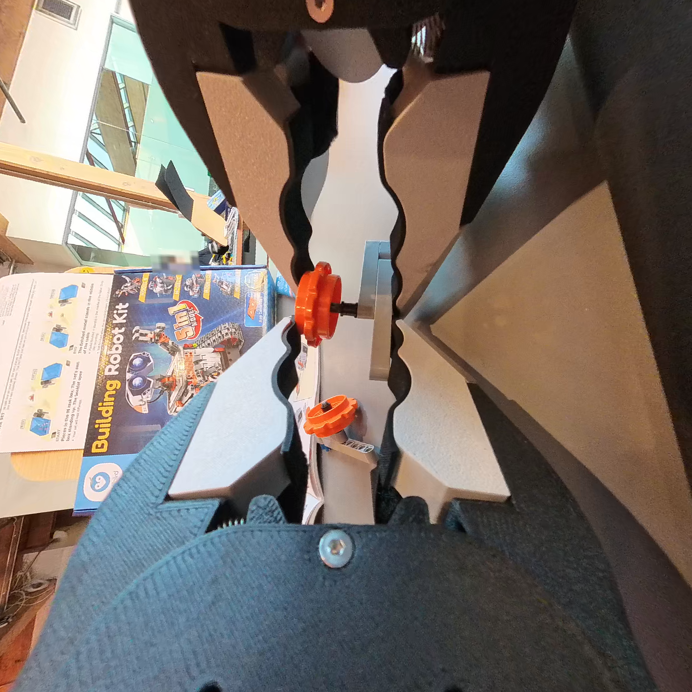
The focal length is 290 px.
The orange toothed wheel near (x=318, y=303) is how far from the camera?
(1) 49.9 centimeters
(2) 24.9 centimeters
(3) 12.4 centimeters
3
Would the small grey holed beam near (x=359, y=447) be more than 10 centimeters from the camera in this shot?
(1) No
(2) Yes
2
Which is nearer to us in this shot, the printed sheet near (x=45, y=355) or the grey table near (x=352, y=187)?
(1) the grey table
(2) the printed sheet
1
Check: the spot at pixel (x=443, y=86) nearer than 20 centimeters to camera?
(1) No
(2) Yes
2
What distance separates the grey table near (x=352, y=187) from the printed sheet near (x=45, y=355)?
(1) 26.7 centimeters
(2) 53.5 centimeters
2
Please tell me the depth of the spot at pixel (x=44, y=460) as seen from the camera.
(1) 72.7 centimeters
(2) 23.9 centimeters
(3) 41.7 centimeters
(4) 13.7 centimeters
3
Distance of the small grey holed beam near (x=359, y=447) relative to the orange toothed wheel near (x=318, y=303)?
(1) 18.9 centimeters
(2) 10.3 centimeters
2
